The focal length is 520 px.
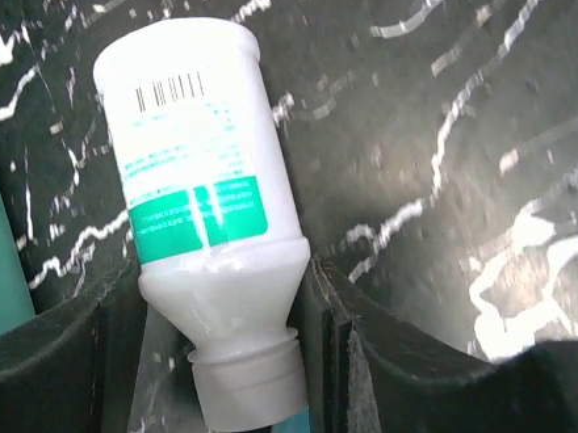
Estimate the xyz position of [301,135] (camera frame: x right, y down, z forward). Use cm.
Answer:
(0.4, -2.5, 15.8)

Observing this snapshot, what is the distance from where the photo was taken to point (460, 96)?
0.15 metres

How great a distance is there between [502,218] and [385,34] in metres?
0.06

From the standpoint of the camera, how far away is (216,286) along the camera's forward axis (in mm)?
116

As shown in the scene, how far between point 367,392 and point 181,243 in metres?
0.06

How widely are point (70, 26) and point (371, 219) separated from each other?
0.12 metres

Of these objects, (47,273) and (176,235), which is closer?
(176,235)

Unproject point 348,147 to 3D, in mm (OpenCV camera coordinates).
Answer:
(17, -20, 155)

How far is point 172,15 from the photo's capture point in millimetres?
167

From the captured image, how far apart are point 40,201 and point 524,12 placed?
16.3 centimetres

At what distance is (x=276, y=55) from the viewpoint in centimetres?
16.0

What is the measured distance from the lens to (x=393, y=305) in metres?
0.15

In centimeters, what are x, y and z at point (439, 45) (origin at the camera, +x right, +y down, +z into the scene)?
(4.3, -4.9, 15.1)

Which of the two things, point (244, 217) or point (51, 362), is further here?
point (244, 217)

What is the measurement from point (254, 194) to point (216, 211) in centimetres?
1.0

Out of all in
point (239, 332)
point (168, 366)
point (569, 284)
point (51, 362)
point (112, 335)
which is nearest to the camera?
point (51, 362)

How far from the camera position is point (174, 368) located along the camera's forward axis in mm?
163

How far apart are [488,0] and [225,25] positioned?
0.252ft

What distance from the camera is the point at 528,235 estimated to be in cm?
14.5

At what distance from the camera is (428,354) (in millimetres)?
77

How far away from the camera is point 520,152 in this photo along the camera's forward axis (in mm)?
146

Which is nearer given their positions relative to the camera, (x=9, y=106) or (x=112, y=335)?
(x=112, y=335)

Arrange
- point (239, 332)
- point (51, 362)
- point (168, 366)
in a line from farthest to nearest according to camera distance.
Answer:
point (168, 366) > point (239, 332) > point (51, 362)
